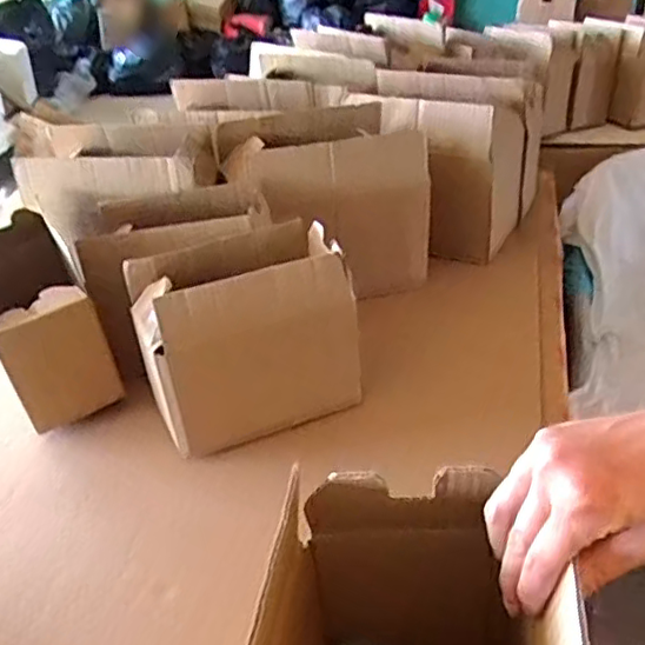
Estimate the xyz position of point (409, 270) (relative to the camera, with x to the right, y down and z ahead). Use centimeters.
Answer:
(11.8, -7.1, 94.3)

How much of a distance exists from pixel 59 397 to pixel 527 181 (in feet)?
2.353

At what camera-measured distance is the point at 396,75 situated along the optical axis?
1026mm

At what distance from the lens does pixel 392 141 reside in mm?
813

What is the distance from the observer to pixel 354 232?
89.6 centimetres

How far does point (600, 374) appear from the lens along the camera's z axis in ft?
3.980

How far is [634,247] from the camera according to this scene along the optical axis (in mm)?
1285

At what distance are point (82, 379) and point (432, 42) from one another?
0.968 metres

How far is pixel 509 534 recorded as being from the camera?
1.119 feet

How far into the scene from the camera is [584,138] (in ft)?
4.513

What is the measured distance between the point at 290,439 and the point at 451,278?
40.2 centimetres

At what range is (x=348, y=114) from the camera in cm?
90.9

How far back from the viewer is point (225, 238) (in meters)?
0.676

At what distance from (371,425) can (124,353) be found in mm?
275

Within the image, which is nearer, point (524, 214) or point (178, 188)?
point (178, 188)

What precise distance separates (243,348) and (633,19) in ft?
4.013

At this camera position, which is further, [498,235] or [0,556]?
[498,235]

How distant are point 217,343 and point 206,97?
524 mm

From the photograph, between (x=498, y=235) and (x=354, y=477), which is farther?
(x=498, y=235)

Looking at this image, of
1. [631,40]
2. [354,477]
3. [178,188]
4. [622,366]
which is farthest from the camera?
[631,40]

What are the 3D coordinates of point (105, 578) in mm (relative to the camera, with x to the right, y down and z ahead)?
(-186, 219, 592)

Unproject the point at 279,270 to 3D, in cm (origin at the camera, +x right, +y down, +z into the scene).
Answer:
(-3.9, -4.7, 62.7)

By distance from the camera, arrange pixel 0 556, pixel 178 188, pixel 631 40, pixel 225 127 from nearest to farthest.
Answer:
pixel 0 556, pixel 178 188, pixel 225 127, pixel 631 40
